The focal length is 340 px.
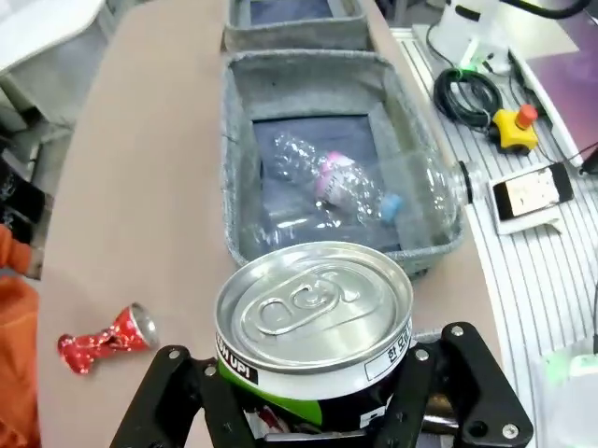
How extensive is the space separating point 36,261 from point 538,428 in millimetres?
998

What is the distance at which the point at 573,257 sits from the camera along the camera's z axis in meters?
0.487

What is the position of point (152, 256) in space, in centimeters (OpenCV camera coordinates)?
(-18.2, 3.3, 39.1)

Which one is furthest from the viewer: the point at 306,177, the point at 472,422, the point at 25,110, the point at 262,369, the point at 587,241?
the point at 25,110

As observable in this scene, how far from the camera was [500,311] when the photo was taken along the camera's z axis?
473 mm

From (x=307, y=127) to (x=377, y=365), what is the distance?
39.7 cm

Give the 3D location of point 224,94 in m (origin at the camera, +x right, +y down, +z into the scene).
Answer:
(-0.080, -0.143, 0.334)

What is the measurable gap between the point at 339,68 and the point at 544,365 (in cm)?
56.4

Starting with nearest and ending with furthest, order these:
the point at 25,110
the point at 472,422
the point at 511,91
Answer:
the point at 472,422 → the point at 511,91 → the point at 25,110

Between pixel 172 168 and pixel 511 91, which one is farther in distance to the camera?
pixel 511 91

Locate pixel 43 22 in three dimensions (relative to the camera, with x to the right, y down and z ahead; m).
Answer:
(-0.903, -0.728, 0.770)

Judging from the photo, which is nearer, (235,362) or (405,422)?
(405,422)

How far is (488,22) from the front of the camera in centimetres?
54.8

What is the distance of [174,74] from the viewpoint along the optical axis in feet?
1.730

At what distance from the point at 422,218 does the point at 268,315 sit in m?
0.306

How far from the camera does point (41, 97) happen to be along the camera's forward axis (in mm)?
1462

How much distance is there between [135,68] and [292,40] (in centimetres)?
31.7

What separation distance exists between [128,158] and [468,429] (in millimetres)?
515

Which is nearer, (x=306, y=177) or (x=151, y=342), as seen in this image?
(x=151, y=342)

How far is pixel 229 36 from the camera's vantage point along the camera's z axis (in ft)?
1.506

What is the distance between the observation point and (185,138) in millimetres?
463

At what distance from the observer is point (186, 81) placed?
0.515 m

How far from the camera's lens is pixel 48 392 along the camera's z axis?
319 millimetres
